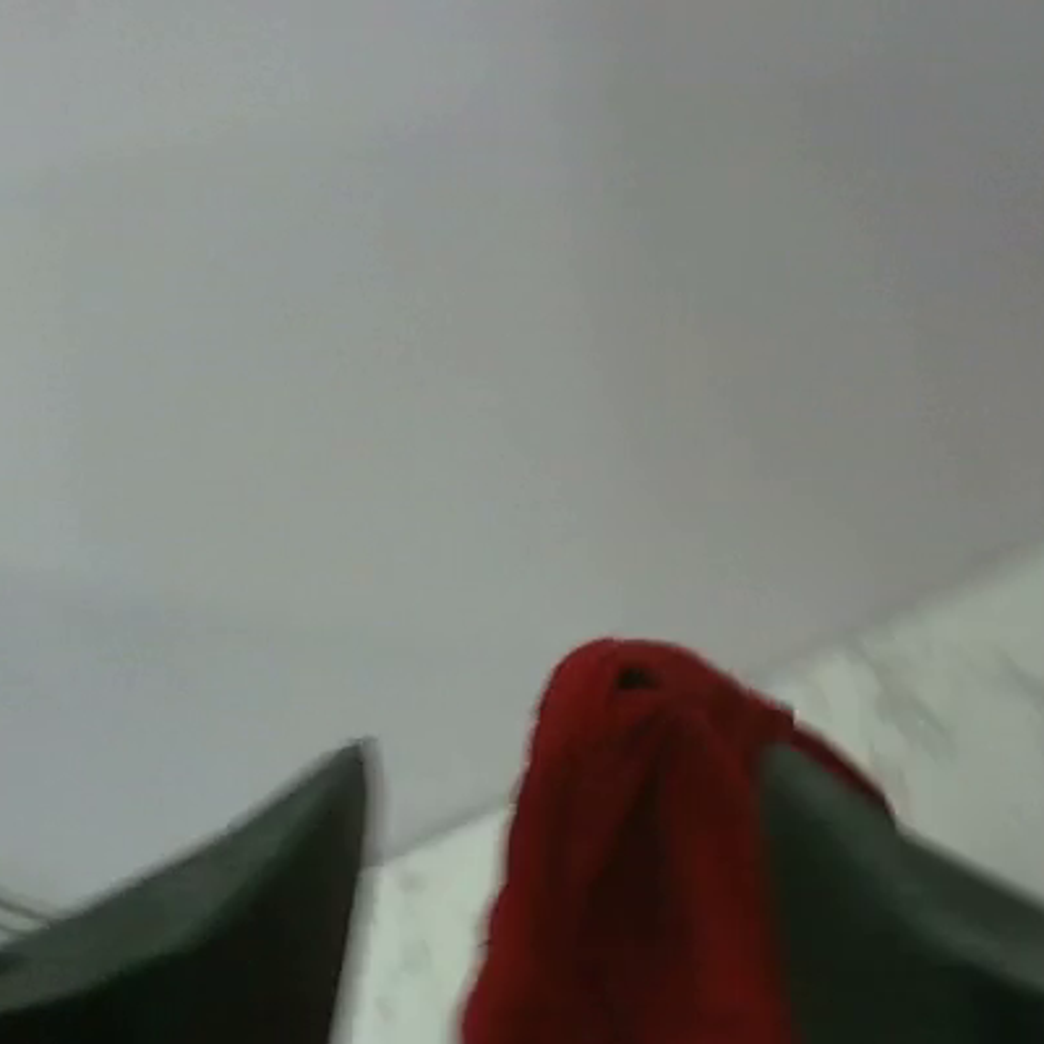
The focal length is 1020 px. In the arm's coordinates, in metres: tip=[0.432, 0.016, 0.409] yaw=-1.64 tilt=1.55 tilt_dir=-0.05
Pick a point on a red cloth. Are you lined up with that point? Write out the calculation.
Red cloth: pixel (625, 1006)
Where the gripper would land if lowered vertically: (600, 793)
Error right in the image ≈ -0.016 m, ignoring height (the point only appears right of the landing spot because of the viewpoint)
Error up in the image ≈ -0.022 m
Image right, in the arm's axes = (cos(yaw), sin(yaw)) = (cos(-1.64), sin(-1.64)) = (-0.069, -0.998)
Image up, in the arm's axes = (-sin(yaw), cos(yaw)) = (0.998, -0.069)
Move = error right × image right + error up × image up = -0.016 × (-0.069, -0.998) + (-0.022) × (0.998, -0.069) = (-0.021, 0.017) m
Goal = tip + move = (0.432, 0.016) + (-0.021, 0.017) = (0.411, 0.033) m
Distance to move = √((-0.021)² + 0.017²) = 0.027 m
Lined up (within 0.02 m)? 0.027 ≥ 0.02, so no
